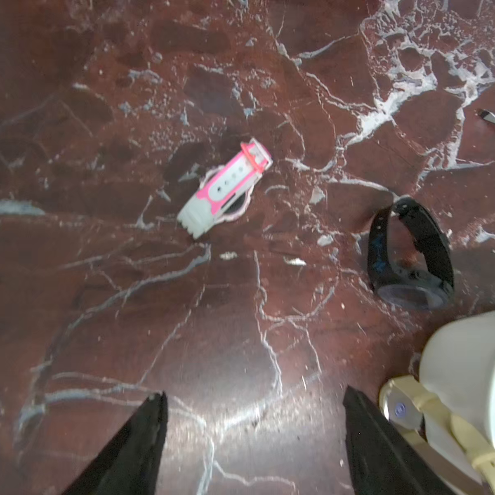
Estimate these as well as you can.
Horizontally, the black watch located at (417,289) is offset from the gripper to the right.
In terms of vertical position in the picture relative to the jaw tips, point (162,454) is further down.
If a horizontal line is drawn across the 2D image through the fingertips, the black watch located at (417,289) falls above it.
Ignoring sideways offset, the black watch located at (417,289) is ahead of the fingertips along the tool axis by 8 centimetres.
